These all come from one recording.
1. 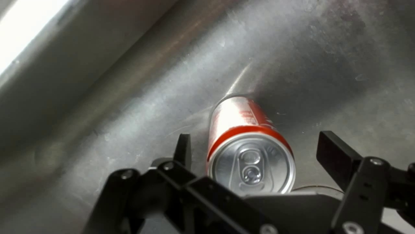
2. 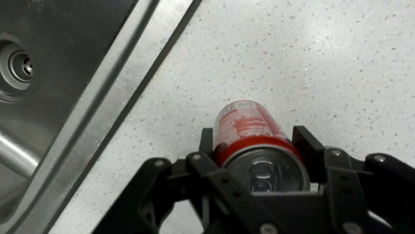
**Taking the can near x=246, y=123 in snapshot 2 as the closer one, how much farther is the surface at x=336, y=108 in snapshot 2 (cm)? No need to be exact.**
7 centimeters

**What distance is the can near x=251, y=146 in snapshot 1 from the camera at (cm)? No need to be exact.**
14 centimeters

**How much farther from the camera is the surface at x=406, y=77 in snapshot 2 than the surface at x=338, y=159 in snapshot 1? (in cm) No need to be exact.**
9 centimeters

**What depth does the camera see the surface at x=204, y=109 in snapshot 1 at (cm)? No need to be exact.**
23 centimeters

